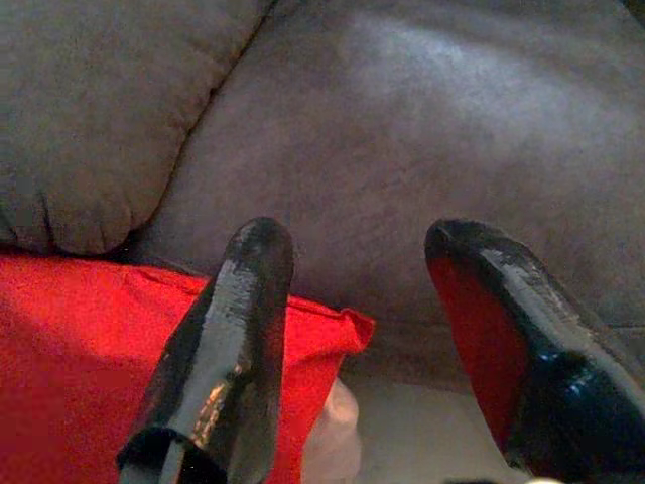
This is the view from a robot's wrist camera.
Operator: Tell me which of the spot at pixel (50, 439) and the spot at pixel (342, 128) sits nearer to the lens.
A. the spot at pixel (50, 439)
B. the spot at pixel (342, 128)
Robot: A
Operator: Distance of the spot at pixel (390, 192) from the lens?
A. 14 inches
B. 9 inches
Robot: A
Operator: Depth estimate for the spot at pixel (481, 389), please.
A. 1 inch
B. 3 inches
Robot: B
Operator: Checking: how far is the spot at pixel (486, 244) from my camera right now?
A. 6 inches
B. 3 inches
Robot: B
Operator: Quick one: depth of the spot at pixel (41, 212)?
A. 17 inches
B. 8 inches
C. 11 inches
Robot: C
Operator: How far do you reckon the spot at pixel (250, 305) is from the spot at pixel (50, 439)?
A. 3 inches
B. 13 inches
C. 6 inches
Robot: B
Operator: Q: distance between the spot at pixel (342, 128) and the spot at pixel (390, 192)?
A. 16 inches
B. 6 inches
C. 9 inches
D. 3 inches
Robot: D
